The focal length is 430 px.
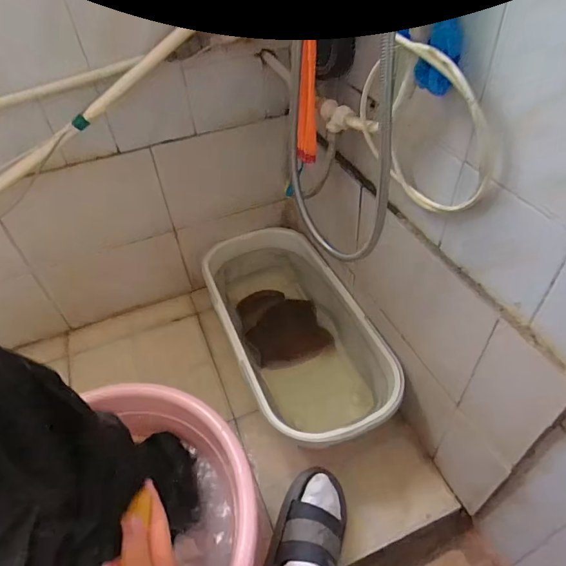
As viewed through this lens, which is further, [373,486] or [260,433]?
[260,433]

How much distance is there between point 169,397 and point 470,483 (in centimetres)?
48.2

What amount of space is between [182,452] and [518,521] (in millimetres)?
503

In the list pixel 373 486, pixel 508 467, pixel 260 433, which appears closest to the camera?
pixel 508 467

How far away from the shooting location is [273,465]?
79.2 cm

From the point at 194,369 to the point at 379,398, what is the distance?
0.382 m

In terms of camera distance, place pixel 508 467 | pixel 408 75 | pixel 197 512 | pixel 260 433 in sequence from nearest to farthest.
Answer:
pixel 408 75
pixel 508 467
pixel 197 512
pixel 260 433

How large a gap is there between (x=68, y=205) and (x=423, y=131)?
656 mm

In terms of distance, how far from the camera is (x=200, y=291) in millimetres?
1044

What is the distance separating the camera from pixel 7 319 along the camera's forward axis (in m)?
0.895

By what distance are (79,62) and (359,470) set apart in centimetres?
82.2

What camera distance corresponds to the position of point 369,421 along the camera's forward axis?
659 millimetres

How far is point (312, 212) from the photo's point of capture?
89.8 cm

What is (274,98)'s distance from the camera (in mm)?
836

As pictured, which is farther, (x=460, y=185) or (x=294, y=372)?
(x=294, y=372)

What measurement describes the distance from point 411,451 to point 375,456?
6.7cm

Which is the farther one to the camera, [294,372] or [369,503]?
[294,372]

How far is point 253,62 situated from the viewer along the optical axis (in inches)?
30.80

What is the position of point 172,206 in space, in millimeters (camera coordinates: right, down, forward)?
(-232, -161, 898)

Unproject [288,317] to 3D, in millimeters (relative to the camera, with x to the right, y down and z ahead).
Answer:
(12, 78, 972)

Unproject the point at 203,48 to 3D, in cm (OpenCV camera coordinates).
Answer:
(-13.4, -39.7, 72.1)

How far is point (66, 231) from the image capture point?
85.7 cm

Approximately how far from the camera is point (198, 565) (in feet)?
1.965
